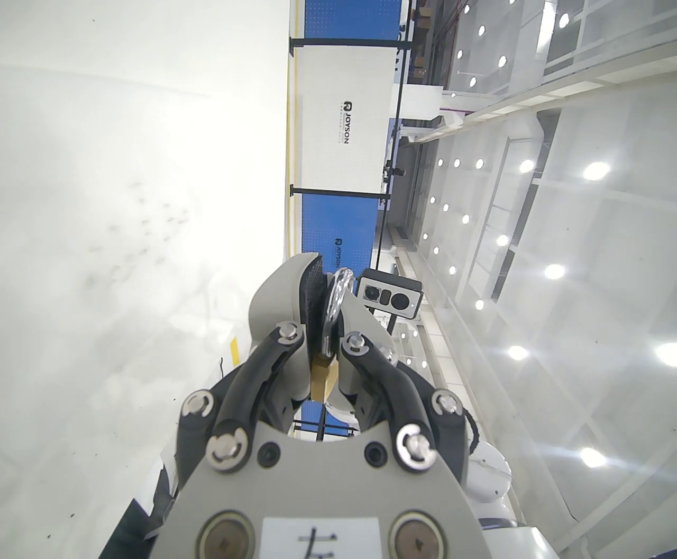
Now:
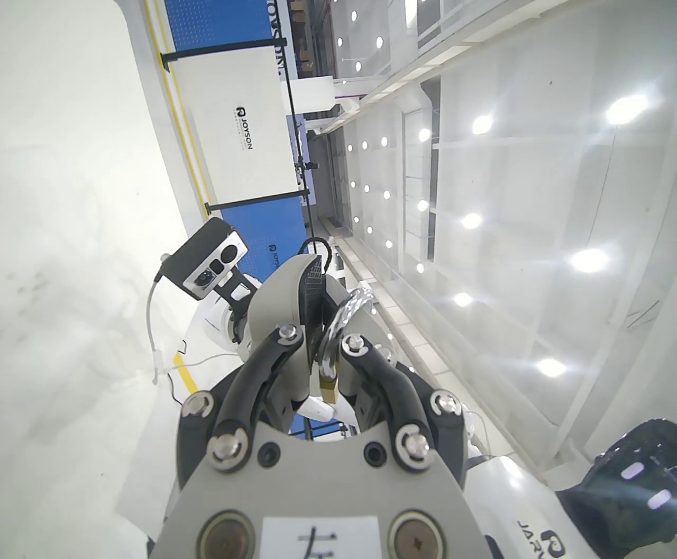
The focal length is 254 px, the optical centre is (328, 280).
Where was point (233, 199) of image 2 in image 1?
[316, 187]
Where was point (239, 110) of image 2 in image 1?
[346, 104]
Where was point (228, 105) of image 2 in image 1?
[338, 97]
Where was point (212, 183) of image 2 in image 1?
[302, 168]
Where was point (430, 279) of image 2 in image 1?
[486, 320]
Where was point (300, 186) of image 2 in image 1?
[382, 189]
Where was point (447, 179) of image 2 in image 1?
[539, 220]
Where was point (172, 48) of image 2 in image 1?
[301, 35]
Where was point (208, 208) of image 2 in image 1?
[292, 190]
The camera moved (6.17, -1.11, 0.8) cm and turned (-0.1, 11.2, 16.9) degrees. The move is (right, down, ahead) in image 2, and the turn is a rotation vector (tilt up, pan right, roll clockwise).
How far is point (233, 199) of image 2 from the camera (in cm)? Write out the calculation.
Same point in image 1: (316, 187)
Lens distortion: small
With the camera's turn undone = (316, 187) rotated by (0.1, -11.2, -16.9) degrees = (238, 198)
Shift in x = 238 − 233 = 5 px, too small to triangulate
Depth ≈ 302.5 cm
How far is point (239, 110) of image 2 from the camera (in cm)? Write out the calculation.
Same point in image 1: (346, 104)
Lens distortion: small
With the camera's turn undone = (346, 104) rotated by (0.1, -11.2, -16.9) degrees = (243, 109)
Shift in x = 243 − 239 = 4 px, too small to triangulate
Depth ≈ 260.4 cm
